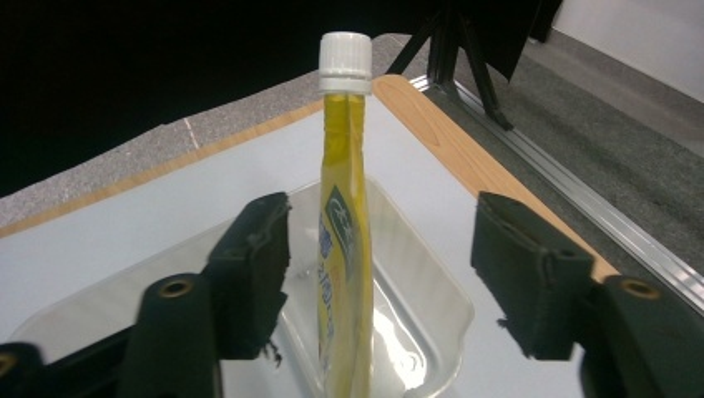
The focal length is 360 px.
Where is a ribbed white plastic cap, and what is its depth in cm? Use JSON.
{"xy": [347, 62], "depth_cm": 13.1}
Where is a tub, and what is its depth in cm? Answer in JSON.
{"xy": [415, 274], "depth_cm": 24.1}
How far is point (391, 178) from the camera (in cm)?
36.5
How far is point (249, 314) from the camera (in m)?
0.071
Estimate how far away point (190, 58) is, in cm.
107.9
